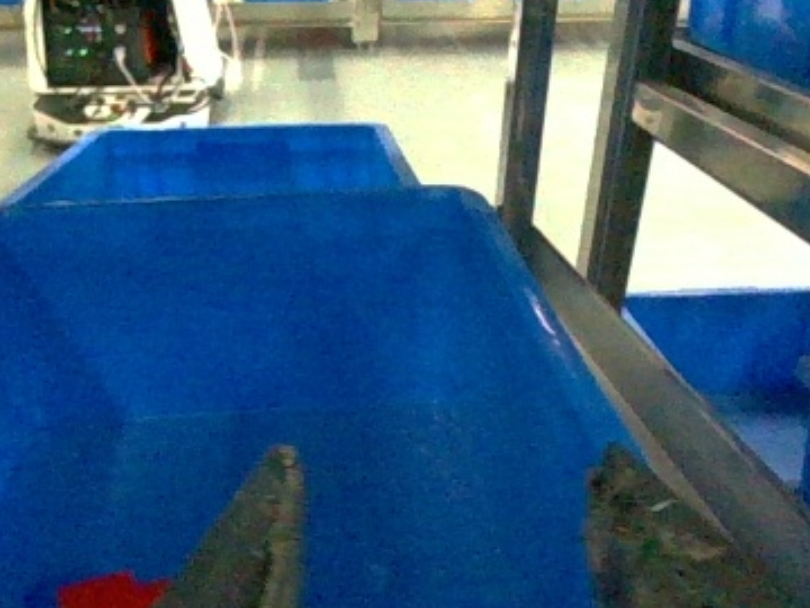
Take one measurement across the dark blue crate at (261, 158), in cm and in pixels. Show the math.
Physical size ≈ 33.6 cm
Endpoints: (49, 167), (399, 153)
Size in pixels = √((399 − 49)² + (167 − 153)²) = 350 px
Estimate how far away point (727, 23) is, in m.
0.90
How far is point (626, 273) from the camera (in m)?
1.03
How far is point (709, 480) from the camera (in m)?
0.56
